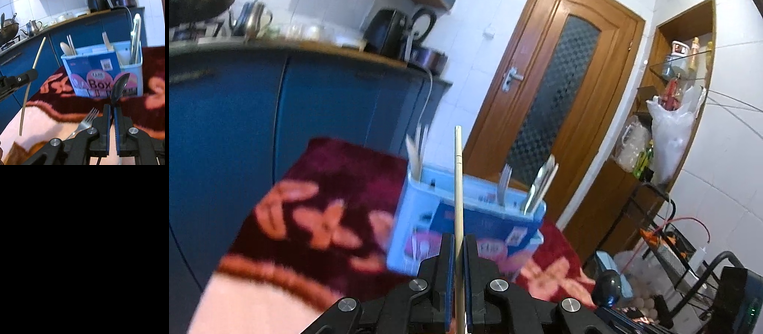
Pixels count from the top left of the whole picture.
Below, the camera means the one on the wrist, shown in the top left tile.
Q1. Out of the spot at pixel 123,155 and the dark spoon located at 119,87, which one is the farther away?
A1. dark spoon located at 119,87

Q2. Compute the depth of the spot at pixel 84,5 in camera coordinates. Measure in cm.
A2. 128.1

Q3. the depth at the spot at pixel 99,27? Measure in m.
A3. 0.912

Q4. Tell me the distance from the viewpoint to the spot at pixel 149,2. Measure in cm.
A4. 105.3

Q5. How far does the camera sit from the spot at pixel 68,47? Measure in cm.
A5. 31.5

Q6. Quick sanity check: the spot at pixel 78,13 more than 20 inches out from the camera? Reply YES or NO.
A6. YES

